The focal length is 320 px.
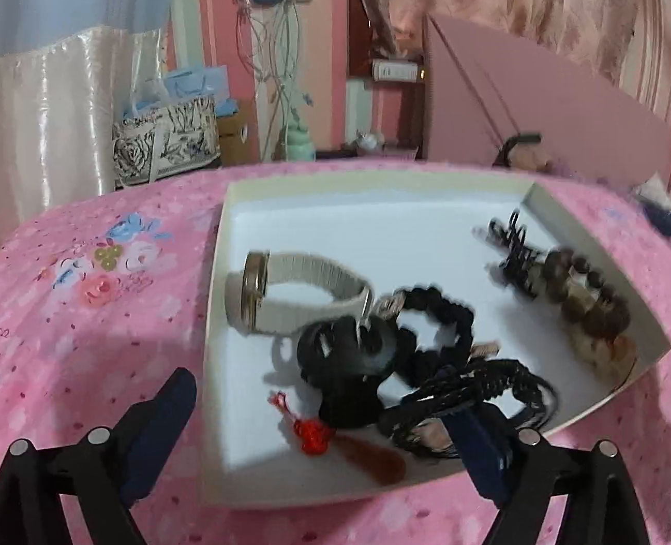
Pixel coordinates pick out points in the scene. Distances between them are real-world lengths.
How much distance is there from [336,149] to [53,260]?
37.08 inches

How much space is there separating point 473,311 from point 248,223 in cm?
18.7

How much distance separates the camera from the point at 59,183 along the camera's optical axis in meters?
0.341

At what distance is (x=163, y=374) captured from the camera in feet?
0.506

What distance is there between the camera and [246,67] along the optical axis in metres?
0.794

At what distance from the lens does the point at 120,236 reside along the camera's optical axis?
0.219 metres

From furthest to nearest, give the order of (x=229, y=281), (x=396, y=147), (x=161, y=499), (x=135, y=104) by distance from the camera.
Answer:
1. (x=396, y=147)
2. (x=135, y=104)
3. (x=229, y=281)
4. (x=161, y=499)

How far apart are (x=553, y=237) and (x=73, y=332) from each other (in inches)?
16.87

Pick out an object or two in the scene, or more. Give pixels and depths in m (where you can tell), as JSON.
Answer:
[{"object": "beige watch", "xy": [293, 292], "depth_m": 0.206}, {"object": "shallow white box", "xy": [365, 179], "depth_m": 0.272}, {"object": "wooden bead bracelet", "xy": [587, 302]}, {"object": "red knot tassel", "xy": [313, 434], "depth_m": 0.126}, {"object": "black scrunchie", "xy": [437, 328], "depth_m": 0.189}, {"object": "black hair clip", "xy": [344, 349], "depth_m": 0.137}]

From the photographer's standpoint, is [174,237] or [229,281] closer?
[229,281]

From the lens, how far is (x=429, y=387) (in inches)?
4.18

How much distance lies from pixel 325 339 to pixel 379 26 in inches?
38.84

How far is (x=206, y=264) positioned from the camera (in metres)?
0.221

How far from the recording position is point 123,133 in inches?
18.58

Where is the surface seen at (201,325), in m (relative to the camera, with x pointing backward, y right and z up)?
(-0.182, -0.082, -0.032)

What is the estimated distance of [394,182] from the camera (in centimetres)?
27.9

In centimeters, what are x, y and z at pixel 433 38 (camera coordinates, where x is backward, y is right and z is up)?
(-73.0, 30.4, 69.5)

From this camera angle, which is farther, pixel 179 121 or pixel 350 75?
pixel 350 75
